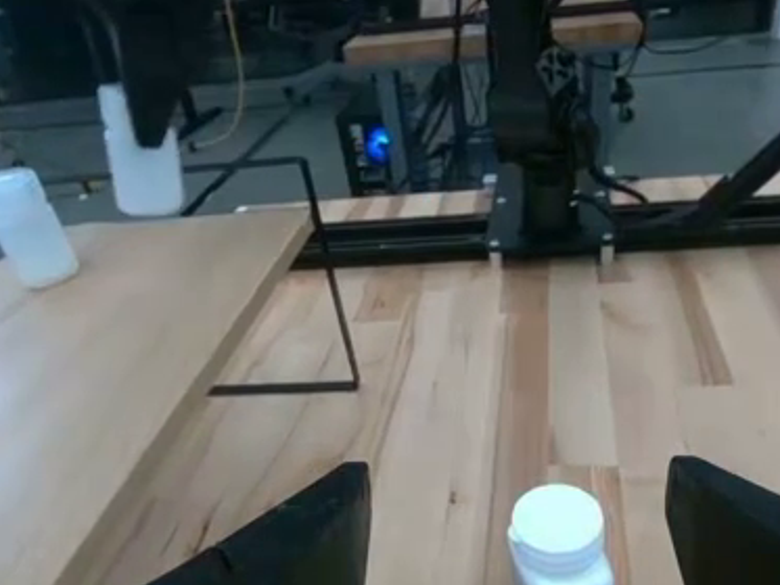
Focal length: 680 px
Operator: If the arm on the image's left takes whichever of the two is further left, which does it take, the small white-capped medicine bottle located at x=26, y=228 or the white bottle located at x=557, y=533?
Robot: the small white-capped medicine bottle
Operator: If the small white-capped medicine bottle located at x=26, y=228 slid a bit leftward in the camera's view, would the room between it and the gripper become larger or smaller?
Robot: larger
